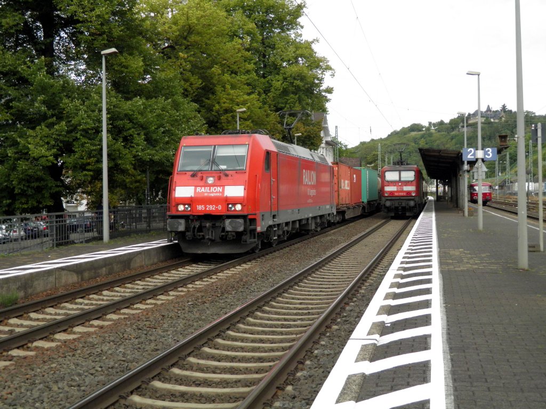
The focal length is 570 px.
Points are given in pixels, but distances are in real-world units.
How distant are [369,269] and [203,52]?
21.2 m

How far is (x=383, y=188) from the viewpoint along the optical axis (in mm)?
35469

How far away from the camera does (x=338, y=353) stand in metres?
6.30

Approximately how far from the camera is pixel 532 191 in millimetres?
79125

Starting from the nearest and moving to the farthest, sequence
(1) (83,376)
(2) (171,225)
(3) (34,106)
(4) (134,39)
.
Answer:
(1) (83,376), (2) (171,225), (3) (34,106), (4) (134,39)

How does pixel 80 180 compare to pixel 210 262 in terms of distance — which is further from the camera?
pixel 80 180

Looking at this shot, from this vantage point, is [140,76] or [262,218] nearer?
[262,218]

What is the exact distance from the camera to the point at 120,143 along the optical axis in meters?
19.1

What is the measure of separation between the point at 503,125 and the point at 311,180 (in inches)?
2457

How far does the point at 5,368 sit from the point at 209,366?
219 cm

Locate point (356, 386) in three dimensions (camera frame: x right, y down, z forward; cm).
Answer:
(72, 155, 485)

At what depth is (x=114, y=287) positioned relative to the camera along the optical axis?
1105 centimetres

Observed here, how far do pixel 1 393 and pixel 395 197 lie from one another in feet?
104

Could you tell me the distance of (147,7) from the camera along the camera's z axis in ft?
95.5

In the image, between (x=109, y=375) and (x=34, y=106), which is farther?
(x=34, y=106)

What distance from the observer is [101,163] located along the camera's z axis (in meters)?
19.1

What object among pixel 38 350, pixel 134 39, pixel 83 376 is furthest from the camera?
pixel 134 39

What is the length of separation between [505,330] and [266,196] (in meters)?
9.28

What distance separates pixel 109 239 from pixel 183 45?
44.9 feet

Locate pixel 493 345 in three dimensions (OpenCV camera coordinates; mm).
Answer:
(2335, 1499, 6020)

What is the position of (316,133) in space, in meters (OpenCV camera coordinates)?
(3.21, -5.25, 41.94)

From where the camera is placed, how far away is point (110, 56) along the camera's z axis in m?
21.2

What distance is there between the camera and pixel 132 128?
19859 millimetres
